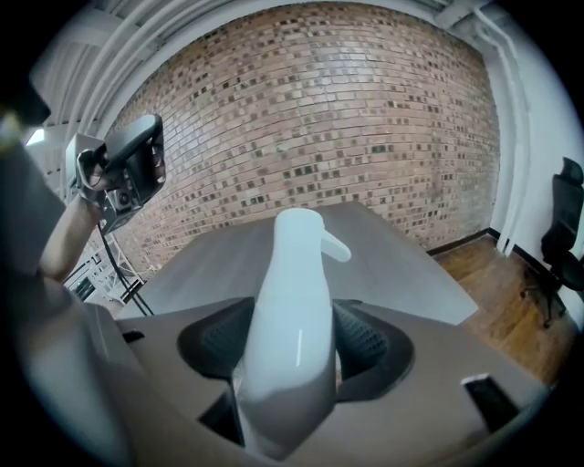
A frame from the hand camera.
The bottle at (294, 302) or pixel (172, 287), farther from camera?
pixel (172, 287)
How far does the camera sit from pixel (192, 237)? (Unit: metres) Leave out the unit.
1.171
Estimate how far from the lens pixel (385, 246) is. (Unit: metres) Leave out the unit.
0.386
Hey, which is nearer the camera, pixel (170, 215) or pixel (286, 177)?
pixel (286, 177)
